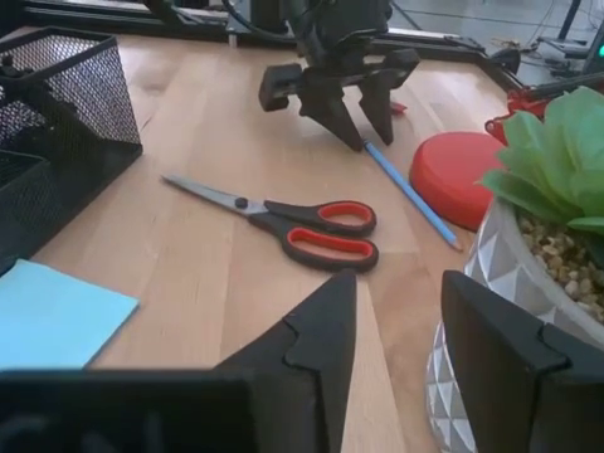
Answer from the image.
Query: If the thin blue pen near x=436, y=222 were pushed to the left in the image, would it end up nearer the photo's centre?
Result: Yes
Query: In the camera image, which way should you not move to go from the thin blue pen near x=436, y=222 toward the scissors near x=300, y=224, right or left?
Result: Right
Query: From the camera's view, which side of the gripper is the scissors near x=300, y=224 not on, left or right?
Result: Right
